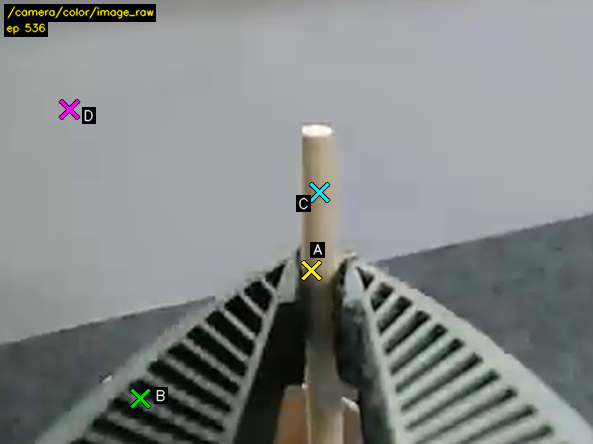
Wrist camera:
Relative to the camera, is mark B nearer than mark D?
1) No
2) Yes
2) Yes
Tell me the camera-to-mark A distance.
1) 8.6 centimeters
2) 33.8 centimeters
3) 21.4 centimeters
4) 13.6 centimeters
4) 13.6 centimeters
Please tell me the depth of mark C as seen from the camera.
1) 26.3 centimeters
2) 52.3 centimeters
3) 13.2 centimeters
3) 13.2 centimeters
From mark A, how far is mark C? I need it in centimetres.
1.3 centimeters
